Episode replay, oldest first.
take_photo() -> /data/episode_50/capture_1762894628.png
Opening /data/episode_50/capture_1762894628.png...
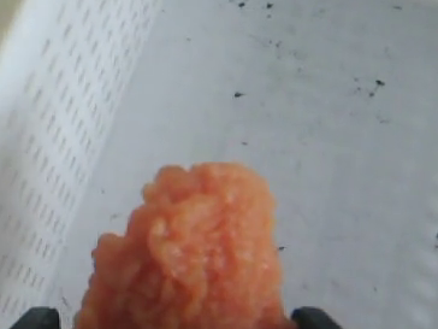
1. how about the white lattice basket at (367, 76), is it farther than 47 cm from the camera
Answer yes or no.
No.
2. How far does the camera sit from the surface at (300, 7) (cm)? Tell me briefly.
Roughly 23.5 cm from the viewpoint.
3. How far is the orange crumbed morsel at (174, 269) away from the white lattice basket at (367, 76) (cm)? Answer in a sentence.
My estimate is 15.4 cm.
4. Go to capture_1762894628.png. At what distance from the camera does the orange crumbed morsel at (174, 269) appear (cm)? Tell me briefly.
About 9.7 cm.
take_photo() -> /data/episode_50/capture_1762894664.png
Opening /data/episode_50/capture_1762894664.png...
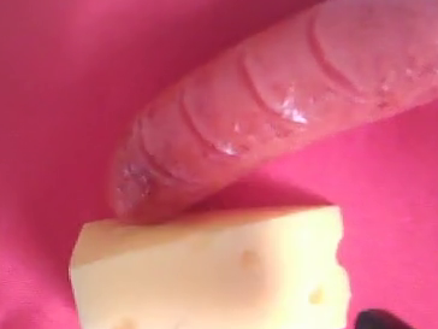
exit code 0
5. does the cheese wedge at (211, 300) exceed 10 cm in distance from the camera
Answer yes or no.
Yes.
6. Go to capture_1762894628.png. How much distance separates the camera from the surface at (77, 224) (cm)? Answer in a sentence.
Its depth is about 20.0 cm.
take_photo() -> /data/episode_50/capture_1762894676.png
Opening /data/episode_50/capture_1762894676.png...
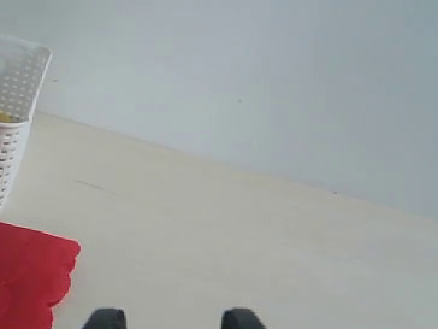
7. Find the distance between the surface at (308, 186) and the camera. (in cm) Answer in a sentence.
That's 72.4 cm.
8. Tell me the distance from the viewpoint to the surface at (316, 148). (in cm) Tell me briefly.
70.1 cm or so.
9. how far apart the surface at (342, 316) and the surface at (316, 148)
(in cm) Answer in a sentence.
They're about 24.2 cm apart.
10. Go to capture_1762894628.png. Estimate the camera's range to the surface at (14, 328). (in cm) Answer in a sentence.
The depth is 10.1 cm.
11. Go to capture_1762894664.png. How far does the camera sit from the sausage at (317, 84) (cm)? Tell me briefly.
12.6 cm.
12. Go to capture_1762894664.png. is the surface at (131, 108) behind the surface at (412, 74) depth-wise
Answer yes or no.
Yes.
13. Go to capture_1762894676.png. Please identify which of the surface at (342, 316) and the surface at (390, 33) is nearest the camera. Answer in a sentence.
The surface at (342, 316) is closer.
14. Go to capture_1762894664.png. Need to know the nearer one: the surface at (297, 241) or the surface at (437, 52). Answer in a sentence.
The closer one is the surface at (437, 52).
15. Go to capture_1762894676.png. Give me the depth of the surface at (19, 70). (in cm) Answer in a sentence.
It's roughly 61.6 cm from the lens.
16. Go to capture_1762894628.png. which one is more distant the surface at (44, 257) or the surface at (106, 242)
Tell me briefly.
Farther: the surface at (44, 257)
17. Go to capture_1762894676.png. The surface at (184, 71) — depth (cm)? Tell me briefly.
Around 65.8 cm.
